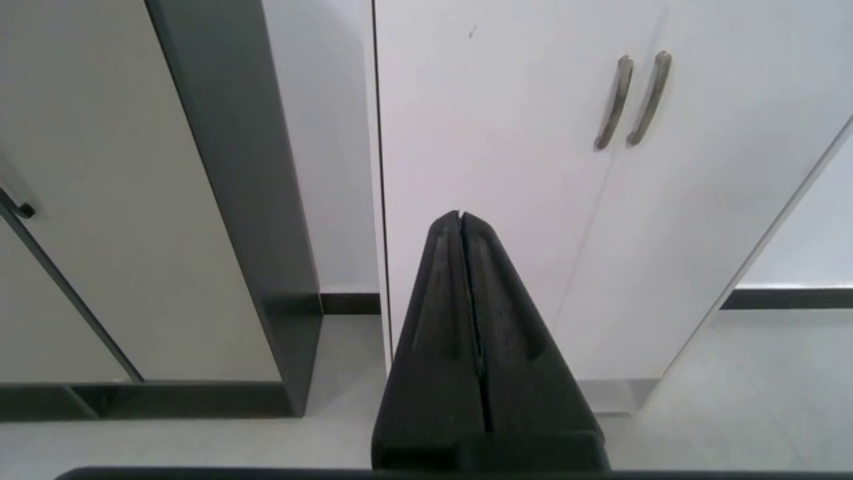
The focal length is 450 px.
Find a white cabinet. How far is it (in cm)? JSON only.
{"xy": [493, 134], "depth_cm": 44.0}
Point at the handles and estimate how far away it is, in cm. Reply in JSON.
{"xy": [617, 104], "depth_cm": 41.2}
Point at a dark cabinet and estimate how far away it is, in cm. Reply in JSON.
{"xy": [227, 202], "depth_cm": 51.3}
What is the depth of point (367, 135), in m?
0.752
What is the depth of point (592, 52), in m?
0.388
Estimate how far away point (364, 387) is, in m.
0.936
